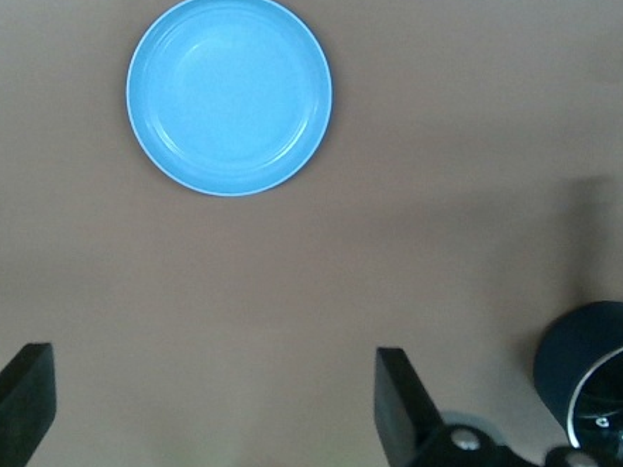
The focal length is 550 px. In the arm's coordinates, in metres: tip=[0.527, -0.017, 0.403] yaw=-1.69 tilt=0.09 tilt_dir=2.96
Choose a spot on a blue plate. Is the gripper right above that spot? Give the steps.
Blue plate: pixel (229, 78)
Where the gripper would land: (243, 138)
Offset right in the picture ≈ -0.013 m
Offset up in the picture ≈ 0.061 m
Picture right, in the arm's axes = (cos(yaw), sin(yaw)) = (cos(-1.69), sin(-1.69)) = (-0.119, -0.993)
Picture up, in the arm's axes = (-sin(yaw), cos(yaw)) = (0.993, -0.119)
Move = offset right · picture right + offset up · picture up = -0.013 · (-0.119, -0.993) + 0.061 · (0.993, -0.119) = (0.062, 0.006) m
Goal = tip + move = (0.527, -0.017) + (0.062, 0.006) = (0.589, -0.011) m
Distance to move = √(0.062² + 0.006²) = 0.062 m
Lined up (within 0.02 m)? 0.062 ≥ 0.02, so no
